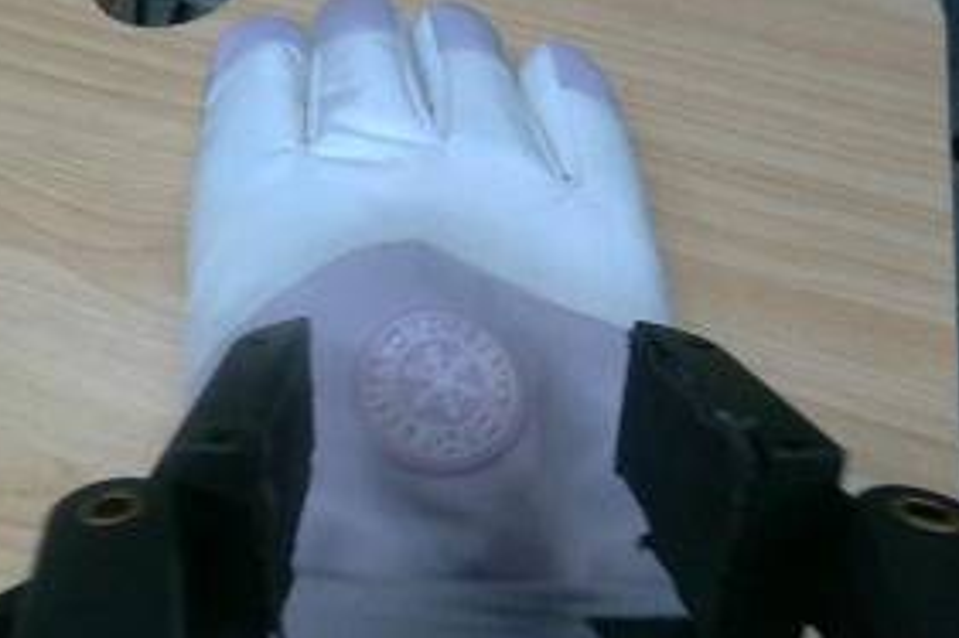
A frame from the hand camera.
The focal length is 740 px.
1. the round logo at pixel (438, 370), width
Approx. 0.028 m.
